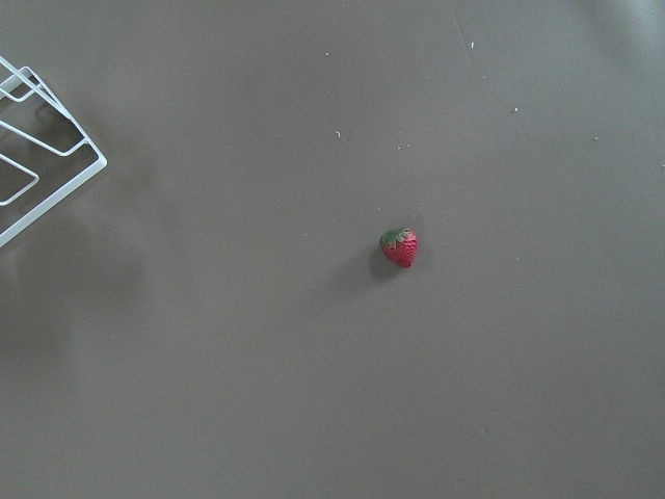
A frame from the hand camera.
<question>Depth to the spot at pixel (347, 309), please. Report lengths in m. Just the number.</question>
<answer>0.438</answer>
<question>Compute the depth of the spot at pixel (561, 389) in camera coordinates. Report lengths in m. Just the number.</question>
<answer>0.423</answer>
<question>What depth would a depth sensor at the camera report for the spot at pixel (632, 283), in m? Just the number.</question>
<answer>0.440</answer>
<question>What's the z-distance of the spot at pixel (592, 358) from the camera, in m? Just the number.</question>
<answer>0.428</answer>
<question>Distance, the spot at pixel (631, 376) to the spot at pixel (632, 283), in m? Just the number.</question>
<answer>0.084</answer>
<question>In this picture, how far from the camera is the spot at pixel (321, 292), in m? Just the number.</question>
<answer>0.441</answer>
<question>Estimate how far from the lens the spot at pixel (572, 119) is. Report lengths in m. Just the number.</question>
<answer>0.471</answer>
